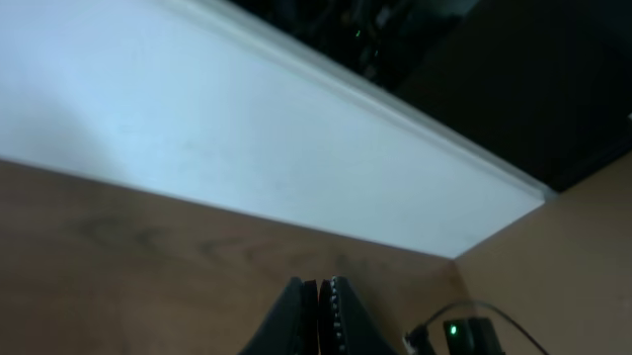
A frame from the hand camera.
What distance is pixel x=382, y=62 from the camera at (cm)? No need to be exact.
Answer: 62
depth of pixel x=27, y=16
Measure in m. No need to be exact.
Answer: 0.38
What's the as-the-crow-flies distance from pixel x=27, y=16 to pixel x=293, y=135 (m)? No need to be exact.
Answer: 0.38
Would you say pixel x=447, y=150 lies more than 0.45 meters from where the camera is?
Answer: yep
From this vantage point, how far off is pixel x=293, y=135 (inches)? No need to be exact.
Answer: 23
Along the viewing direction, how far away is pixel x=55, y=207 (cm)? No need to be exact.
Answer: 52
